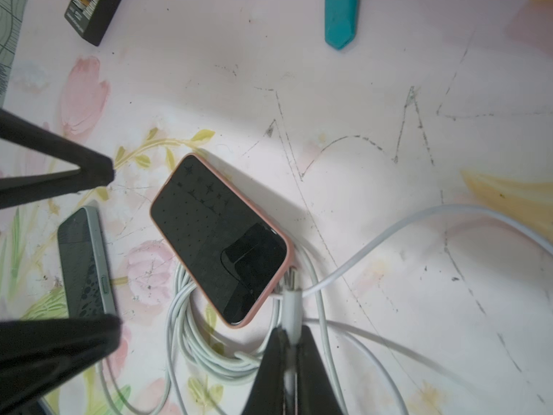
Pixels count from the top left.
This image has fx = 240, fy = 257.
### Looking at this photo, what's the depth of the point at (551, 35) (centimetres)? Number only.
14

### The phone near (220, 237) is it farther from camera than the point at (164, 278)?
No.

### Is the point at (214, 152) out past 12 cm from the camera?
Yes.

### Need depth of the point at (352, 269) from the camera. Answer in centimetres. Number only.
18

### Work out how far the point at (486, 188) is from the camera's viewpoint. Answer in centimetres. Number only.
15

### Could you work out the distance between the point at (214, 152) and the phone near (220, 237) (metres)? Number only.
0.09

